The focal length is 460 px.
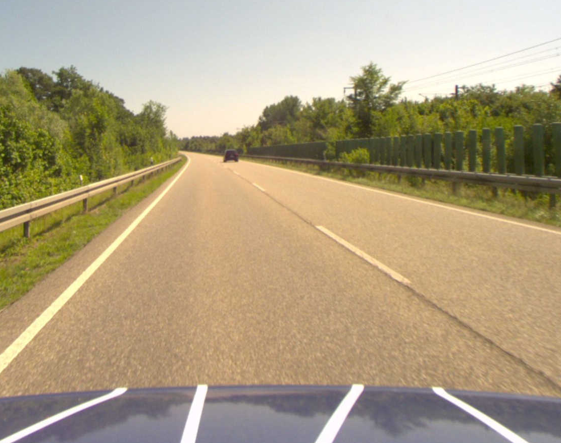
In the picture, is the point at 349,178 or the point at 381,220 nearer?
the point at 381,220

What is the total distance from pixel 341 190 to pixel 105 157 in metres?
15.1

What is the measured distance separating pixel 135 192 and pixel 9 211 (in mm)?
6874

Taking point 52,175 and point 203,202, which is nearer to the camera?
point 203,202

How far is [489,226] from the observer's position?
10.3m

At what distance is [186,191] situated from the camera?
18.2 metres

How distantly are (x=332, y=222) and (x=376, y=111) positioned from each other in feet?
71.0

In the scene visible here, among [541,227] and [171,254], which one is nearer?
[171,254]

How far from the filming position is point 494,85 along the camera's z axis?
8192cm

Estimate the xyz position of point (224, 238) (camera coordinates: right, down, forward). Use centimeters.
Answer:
(-112, 31, 880)

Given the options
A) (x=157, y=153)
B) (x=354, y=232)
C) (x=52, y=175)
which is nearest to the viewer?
(x=354, y=232)

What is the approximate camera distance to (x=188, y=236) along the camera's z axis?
29.6 feet

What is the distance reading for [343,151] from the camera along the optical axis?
1015 inches

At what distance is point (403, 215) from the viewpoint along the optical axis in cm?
1203

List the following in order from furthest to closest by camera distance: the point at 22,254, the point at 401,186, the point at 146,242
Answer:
1. the point at 401,186
2. the point at 146,242
3. the point at 22,254

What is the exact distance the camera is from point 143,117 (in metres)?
54.7

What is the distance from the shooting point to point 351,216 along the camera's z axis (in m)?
11.7

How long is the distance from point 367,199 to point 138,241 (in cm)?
863

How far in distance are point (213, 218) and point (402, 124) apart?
20.1 m

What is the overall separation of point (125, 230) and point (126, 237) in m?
0.98

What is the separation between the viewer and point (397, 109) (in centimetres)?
2833

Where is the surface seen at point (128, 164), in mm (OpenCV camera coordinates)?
(-12677, -4652, 36101)

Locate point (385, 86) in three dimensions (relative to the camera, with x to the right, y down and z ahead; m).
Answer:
(6.63, -8.90, 30.77)
